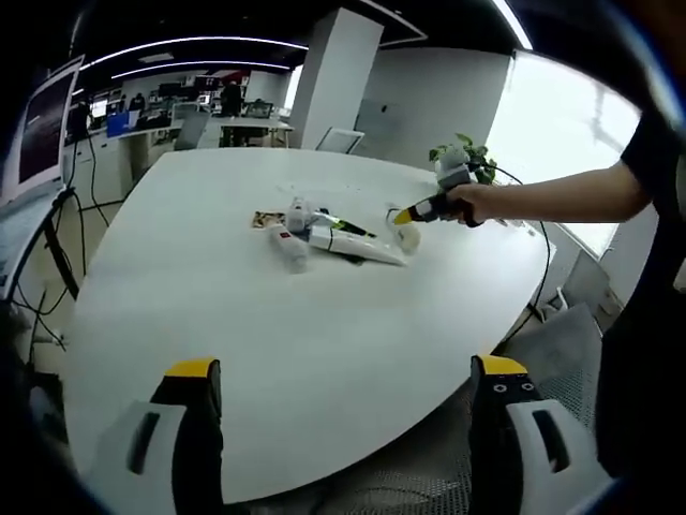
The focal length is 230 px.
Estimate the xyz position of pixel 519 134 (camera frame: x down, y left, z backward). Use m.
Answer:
(-1.334, -1.874, -1.668)

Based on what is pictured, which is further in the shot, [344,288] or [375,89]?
[375,89]

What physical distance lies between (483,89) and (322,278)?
3.01 meters

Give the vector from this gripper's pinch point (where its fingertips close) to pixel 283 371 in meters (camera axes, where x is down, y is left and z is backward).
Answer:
(0.068, 0.064, -0.082)

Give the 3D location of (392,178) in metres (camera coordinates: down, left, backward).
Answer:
(-0.375, -0.216, -1.031)

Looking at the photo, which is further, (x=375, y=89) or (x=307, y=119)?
(x=375, y=89)

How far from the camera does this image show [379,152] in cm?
331.9

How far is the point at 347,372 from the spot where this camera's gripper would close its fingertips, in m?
0.12

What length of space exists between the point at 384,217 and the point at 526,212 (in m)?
0.37

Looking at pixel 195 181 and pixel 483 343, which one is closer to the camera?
pixel 483 343

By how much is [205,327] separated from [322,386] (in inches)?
5.83

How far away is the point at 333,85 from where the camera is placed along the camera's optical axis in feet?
7.59

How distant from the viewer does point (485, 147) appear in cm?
95.6

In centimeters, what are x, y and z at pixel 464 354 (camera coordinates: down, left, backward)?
(14.2, -17.0, -27.6)

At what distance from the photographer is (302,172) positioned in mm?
763

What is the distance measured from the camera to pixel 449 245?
22.20 inches

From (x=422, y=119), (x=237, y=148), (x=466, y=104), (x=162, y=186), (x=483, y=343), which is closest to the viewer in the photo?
(x=483, y=343)

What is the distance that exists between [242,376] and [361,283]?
222mm

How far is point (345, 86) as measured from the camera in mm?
2400

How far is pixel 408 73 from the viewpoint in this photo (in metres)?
2.52

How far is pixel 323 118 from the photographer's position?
8.463 feet

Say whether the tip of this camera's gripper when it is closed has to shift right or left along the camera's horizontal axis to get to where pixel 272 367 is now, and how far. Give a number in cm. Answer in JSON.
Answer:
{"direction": "left", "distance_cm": 7.6}

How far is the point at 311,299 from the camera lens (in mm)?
300

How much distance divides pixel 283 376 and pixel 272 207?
38.1 cm

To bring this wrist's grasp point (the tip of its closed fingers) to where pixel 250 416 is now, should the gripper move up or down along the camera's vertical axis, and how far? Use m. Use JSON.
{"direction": "down", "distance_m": 0.096}

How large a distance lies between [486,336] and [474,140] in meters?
2.67

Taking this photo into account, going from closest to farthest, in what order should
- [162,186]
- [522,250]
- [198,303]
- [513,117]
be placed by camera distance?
[198,303]
[162,186]
[522,250]
[513,117]
